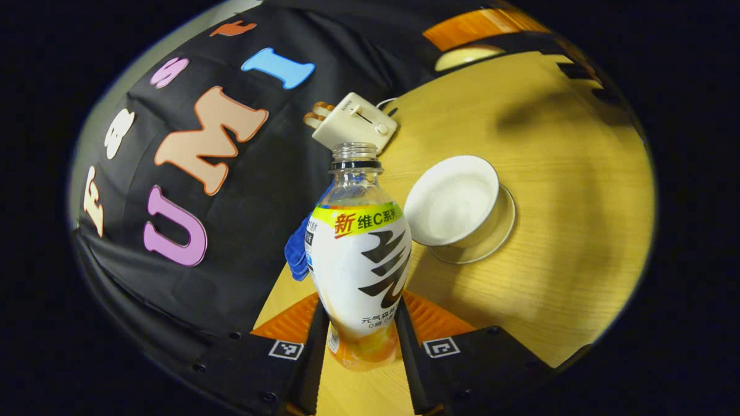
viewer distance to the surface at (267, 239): 0.564 metres
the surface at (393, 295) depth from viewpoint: 0.096 metres
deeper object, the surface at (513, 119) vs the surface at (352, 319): the surface at (513, 119)
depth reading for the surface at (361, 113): 0.372 metres
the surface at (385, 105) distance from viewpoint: 0.665 metres
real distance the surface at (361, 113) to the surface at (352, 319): 0.406 metres
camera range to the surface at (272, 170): 0.557 metres
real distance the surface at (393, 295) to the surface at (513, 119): 0.266 metres
